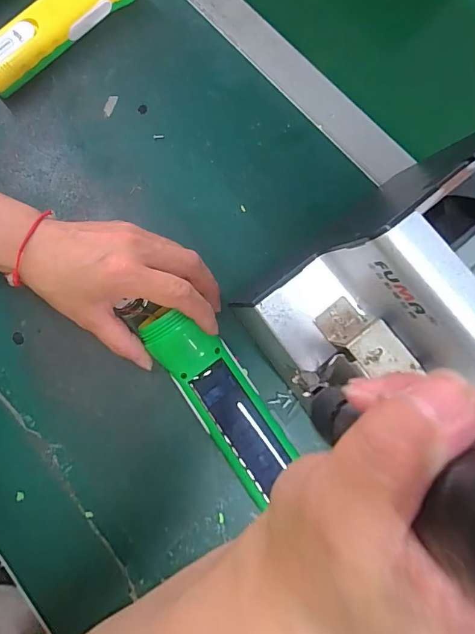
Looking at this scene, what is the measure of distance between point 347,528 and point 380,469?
0.020 metres

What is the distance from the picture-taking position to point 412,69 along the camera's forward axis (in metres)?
0.783

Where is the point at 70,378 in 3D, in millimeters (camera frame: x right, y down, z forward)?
(-129, 41, 314)

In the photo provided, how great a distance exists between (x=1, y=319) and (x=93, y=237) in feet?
0.375

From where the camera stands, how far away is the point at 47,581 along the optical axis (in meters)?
0.316

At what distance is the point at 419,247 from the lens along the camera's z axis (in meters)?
0.212

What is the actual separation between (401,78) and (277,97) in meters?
0.626

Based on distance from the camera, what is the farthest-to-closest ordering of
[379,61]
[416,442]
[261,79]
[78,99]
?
[379,61], [261,79], [78,99], [416,442]

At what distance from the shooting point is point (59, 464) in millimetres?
316

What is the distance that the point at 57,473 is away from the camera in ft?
1.034

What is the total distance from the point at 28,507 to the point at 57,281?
0.552 ft

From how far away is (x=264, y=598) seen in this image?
0.187 m

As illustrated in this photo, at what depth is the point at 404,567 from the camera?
5.79 inches

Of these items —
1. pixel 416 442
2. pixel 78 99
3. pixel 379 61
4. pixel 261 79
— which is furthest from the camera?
pixel 379 61

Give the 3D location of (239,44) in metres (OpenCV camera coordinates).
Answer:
(0.004, -0.251, 0.329)

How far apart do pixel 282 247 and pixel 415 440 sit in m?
0.230

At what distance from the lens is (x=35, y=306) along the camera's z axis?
0.305m

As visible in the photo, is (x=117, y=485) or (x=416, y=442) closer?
(x=416, y=442)

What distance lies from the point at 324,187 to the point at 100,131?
197 millimetres

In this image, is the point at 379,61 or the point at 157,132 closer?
the point at 157,132

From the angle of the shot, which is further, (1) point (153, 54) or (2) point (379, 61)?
(2) point (379, 61)

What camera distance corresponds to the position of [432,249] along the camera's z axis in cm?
21.4

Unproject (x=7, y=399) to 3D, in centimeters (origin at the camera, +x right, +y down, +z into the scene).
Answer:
(-17.3, 5.6, 30.4)
